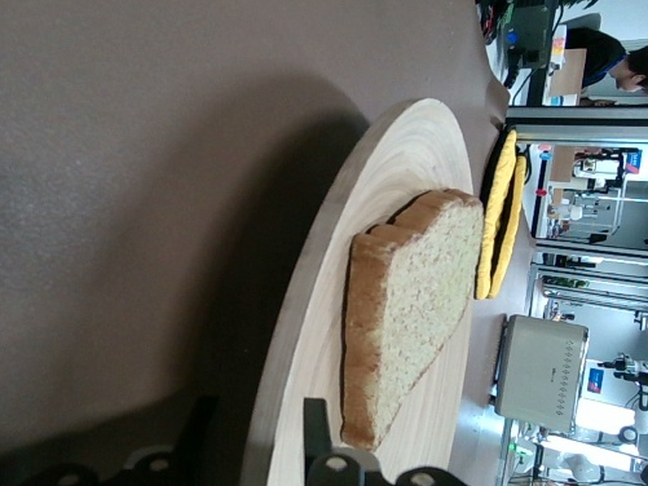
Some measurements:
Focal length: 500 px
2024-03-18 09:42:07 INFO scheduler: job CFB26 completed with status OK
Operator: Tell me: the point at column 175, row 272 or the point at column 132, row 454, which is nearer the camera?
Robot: point at column 132, row 454
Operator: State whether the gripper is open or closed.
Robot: It looks open.
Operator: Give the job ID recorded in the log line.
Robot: The job ID is CFB26.
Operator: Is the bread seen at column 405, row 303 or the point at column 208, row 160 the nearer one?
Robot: point at column 208, row 160
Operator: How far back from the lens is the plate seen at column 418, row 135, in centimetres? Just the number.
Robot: 23.5
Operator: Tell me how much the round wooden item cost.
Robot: I can't tell what it cost from a photo.
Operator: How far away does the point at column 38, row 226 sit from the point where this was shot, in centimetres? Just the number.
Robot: 10.9
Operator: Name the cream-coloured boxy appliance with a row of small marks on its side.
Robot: It looks like a toaster.
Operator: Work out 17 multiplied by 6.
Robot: 17 multiplied by 6 is 102.
